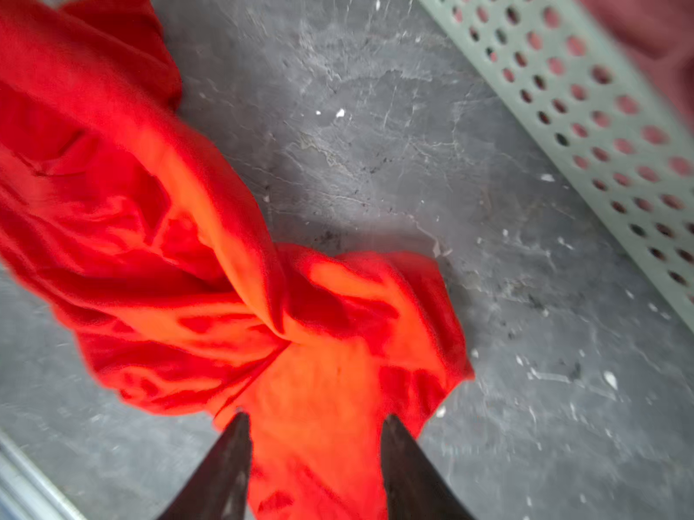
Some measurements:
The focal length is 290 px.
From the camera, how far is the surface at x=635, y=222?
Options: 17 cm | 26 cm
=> 17 cm
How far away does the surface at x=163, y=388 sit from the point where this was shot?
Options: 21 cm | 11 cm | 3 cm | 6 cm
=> 21 cm
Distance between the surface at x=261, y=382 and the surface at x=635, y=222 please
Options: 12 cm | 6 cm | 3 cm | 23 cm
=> 23 cm
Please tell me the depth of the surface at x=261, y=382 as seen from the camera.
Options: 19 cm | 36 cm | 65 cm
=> 19 cm
